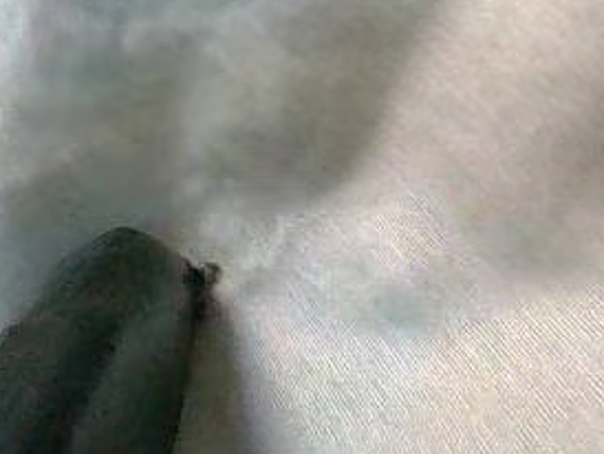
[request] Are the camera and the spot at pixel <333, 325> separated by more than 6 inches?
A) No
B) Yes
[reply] A
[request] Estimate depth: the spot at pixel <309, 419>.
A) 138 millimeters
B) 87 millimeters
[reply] B
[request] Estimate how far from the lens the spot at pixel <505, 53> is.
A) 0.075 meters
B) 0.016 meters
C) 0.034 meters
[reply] A
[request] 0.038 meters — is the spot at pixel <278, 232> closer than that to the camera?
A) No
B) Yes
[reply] A
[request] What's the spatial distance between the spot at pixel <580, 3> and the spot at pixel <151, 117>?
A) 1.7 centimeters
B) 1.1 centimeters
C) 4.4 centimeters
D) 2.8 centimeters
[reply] C
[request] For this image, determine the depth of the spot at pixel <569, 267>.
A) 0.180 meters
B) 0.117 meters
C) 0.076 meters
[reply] C
